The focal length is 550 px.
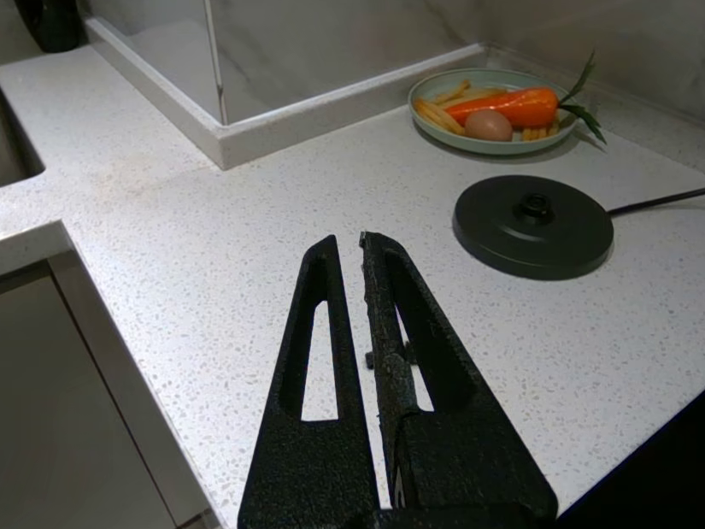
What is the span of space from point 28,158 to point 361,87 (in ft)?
1.561

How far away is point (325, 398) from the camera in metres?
0.367

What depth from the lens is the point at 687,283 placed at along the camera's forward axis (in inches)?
17.93

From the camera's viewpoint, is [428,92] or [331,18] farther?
[428,92]

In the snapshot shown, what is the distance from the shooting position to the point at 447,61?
71.1 centimetres

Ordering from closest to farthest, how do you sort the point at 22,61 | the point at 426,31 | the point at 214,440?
the point at 214,440, the point at 426,31, the point at 22,61

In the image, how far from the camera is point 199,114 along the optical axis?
0.595 meters

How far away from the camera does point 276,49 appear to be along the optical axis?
22.18 inches

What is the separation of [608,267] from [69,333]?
1.841 feet

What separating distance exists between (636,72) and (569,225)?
0.247 metres

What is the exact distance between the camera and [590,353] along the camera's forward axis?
0.401 meters

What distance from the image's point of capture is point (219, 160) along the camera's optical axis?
1.913 feet

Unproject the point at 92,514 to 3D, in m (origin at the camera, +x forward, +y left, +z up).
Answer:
(0.825, 0.402, -0.387)

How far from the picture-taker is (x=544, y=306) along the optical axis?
436mm

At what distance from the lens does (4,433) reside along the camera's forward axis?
2.084ft

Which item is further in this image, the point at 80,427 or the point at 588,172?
the point at 80,427

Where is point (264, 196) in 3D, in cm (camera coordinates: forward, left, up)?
(54.5, 8.8, 6.7)

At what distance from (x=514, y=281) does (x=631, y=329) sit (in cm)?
9.0

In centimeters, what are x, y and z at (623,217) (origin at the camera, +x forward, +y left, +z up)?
(52.4, -24.7, 4.3)

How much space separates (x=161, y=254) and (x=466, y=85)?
444mm

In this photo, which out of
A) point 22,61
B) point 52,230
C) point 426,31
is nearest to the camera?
point 52,230

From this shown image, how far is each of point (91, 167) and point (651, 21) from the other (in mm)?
605

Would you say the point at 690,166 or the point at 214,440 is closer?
the point at 214,440
